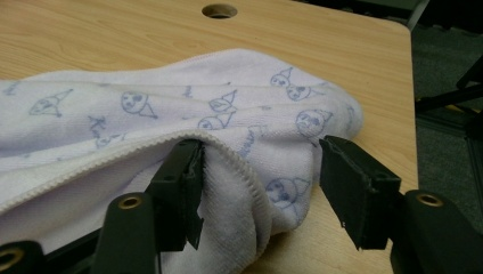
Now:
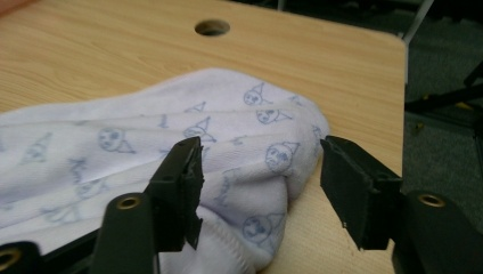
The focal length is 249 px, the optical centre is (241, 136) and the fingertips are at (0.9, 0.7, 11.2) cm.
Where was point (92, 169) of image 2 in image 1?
[112, 130]
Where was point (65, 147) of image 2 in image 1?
[86, 104]
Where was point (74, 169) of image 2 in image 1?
[93, 128]
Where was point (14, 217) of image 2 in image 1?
[30, 162]
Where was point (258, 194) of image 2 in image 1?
[283, 155]
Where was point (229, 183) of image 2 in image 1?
[254, 137]
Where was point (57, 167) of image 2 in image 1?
[75, 123]
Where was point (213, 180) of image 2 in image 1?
[237, 133]
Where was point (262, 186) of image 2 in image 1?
[289, 149]
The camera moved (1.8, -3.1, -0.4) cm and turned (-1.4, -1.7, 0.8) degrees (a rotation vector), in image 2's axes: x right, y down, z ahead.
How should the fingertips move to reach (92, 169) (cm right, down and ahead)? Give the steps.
In image 1: (112, 130)
Lens distortion: small
Corrected for the turn = (112, 130) rotated by (1.4, 1.7, -0.8) degrees = (121, 126)
Disparity in y = 126 - 169 = -43 px
Pixels from centre = 126 - 136 = -10 px
Depth = (focal length * move down - pixels from centre * move ahead) / disparity = (249 * (-3.1) - (-10) * (-0.4)) / (-43) = (-771.9 - 4) / (-43) = -775.9 / (-43) = 18.0 cm
Right of the camera = (x - centre x) * depth / focal length = (92 - 241) * 18.0 / 249 = -10.8 cm
Down from the camera = (y - centre y) * depth / focal length = (169 - 136) * 18.0 / 249 = 2.4 cm
From the fingertips = (right, down, depth) - fingertips = (-10.8, 2.4, 18.0) - (0.9, 0.7, 11.2) = (-11.7, 1.7, 6.8) cm
If I closed now, would that point be between the fingertips? no
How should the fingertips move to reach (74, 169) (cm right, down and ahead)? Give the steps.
In image 1: (93, 128)
Lens distortion: small
Corrected for the turn = (93, 128) rotated by (1.4, 1.7, -0.8) degrees = (103, 124)
Disparity in y = 124 - 169 = -45 px
Pixels from centre = 124 - 136 = -12 px
Depth = (focal length * move down - pixels from centre * move ahead) / disparity = (249 * (-3.1) - (-12) * (-0.4)) / (-45) = (-771.9 - 4.8) / (-45) = -776.7 / (-45) = 17.3 cm
Right of the camera = (x - centre x) * depth / focal length = (74 - 241) * 17.3 / 249 = -11.6 cm
Down from the camera = (y - centre y) * depth / focal length = (169 - 136) * 17.3 / 249 = 2.3 cm
From the fingertips = (right, down, depth) - fingertips = (-11.6, 2.3, 17.3) - (0.9, 0.7, 11.2) = (-12.5, 1.6, 6.1) cm
If I closed now, would that point be between the fingertips? no
